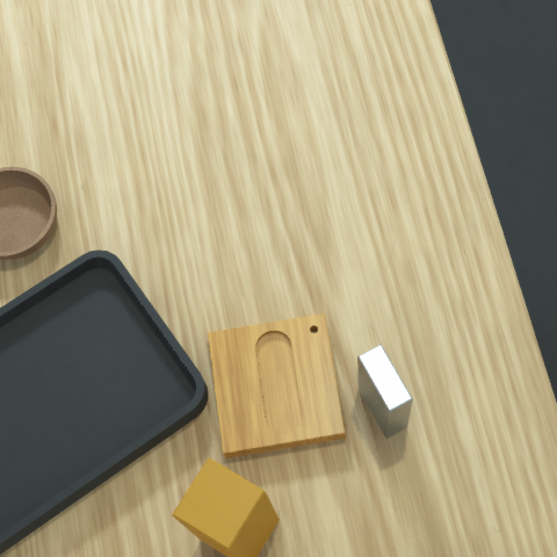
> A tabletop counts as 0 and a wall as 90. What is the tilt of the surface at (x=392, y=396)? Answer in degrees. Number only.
0
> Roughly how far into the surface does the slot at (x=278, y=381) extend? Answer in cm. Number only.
0.4
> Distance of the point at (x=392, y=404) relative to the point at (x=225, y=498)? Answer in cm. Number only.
10.0
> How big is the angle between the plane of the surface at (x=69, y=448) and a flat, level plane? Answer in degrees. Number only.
0
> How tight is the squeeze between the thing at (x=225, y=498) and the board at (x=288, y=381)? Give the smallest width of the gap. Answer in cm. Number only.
1.9
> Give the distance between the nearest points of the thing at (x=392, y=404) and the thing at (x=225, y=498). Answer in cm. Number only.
7.5
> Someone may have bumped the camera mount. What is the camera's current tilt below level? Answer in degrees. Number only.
69
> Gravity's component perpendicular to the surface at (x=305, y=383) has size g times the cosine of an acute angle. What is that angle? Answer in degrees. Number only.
0
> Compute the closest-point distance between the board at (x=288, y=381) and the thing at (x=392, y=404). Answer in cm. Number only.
1.2
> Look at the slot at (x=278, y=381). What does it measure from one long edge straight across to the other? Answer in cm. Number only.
2.1
